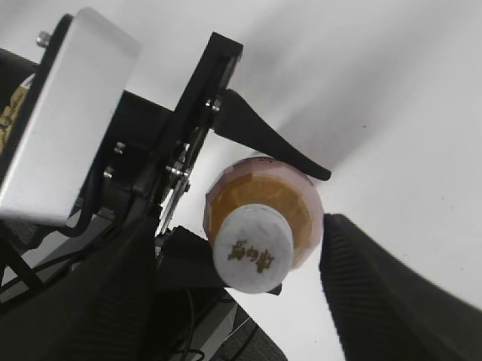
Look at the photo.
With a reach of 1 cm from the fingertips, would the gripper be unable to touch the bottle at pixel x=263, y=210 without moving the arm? Yep
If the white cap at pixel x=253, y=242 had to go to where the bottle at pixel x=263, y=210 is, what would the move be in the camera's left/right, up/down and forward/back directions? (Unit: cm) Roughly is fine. 0 cm right / 1 cm up / 1 cm forward
